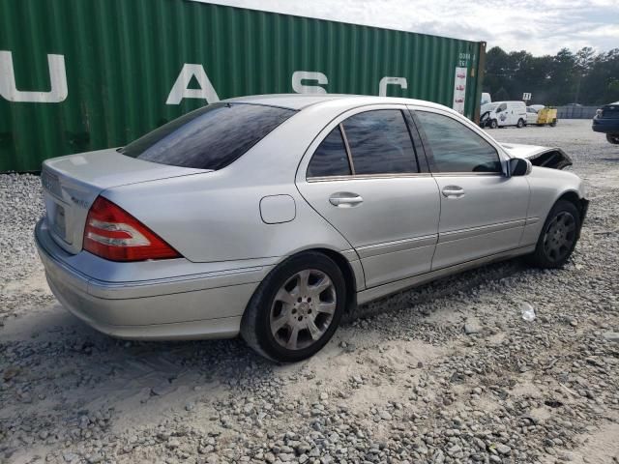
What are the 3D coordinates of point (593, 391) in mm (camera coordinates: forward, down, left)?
(2592, 856, -1518)

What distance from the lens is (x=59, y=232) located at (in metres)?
2.58

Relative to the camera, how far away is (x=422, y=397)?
2527 millimetres

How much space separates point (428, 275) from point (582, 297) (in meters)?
1.42

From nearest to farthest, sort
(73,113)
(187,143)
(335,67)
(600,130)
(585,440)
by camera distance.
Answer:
(585,440)
(187,143)
(73,113)
(335,67)
(600,130)

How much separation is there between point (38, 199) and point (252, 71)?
3934 mm

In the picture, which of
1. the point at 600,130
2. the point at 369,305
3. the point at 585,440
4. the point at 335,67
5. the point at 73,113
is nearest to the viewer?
the point at 585,440

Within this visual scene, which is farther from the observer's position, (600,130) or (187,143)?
(600,130)

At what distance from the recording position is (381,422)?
7.64ft

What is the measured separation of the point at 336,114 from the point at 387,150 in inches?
17.1

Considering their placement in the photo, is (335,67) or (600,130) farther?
(600,130)

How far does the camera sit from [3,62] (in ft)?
21.0

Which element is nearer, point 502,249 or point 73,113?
point 502,249

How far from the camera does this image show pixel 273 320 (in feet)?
8.56

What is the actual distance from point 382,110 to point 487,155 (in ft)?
3.48

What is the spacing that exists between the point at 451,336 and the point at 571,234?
2095 mm

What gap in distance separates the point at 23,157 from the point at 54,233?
16.4ft

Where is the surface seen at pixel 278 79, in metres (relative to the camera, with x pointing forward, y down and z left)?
(8.38, -2.63, 0.54)

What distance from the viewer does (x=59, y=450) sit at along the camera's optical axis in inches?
82.3

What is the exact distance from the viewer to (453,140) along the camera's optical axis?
348 centimetres

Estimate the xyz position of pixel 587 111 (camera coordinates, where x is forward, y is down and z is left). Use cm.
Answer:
(5525, -1373, -3171)

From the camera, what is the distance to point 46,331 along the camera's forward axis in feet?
10.2

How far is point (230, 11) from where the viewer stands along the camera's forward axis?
7.65 m
